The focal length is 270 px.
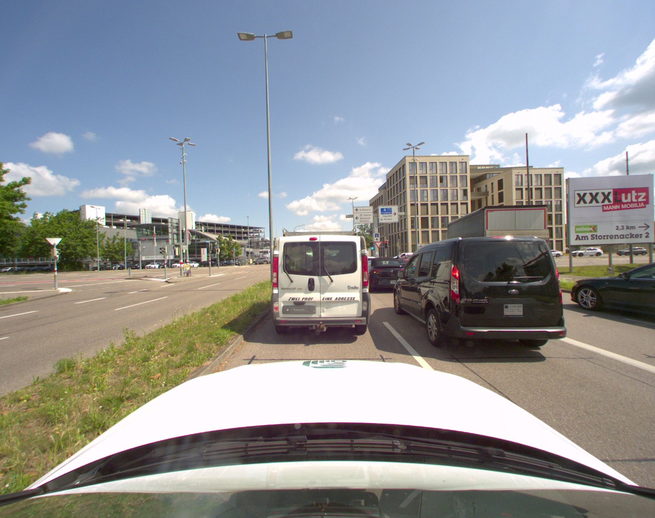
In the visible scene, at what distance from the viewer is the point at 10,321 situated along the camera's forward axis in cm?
783

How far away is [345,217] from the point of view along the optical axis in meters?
28.7

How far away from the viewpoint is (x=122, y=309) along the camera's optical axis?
9.13m

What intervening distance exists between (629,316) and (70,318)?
15.1m

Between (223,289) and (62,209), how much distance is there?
2392 inches

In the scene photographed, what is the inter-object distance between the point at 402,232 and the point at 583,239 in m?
57.8

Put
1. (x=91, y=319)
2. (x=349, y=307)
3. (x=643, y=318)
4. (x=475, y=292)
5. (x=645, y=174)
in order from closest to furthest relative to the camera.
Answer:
1. (x=475, y=292)
2. (x=349, y=307)
3. (x=643, y=318)
4. (x=91, y=319)
5. (x=645, y=174)

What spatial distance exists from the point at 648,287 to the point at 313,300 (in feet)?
24.9

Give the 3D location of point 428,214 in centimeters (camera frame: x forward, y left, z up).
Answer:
(7105, -2601, 1133)

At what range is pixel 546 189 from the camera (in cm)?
7341

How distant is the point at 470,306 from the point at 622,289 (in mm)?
5735

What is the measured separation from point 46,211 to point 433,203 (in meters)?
85.2

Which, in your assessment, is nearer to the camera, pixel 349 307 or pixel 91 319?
pixel 349 307

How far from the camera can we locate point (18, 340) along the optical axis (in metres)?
5.53

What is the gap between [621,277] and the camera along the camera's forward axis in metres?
6.97

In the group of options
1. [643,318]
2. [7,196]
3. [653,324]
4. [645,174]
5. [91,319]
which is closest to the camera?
[653,324]

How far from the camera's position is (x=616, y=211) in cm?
1749

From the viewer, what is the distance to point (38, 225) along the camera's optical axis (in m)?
48.0

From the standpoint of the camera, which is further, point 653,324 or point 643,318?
point 643,318

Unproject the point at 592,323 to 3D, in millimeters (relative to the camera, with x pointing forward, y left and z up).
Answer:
(6160, -5827, -1398)

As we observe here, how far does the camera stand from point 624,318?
6.63 meters

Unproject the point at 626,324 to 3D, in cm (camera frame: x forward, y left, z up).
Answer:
(607, -646, -140)

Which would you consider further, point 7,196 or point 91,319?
point 7,196
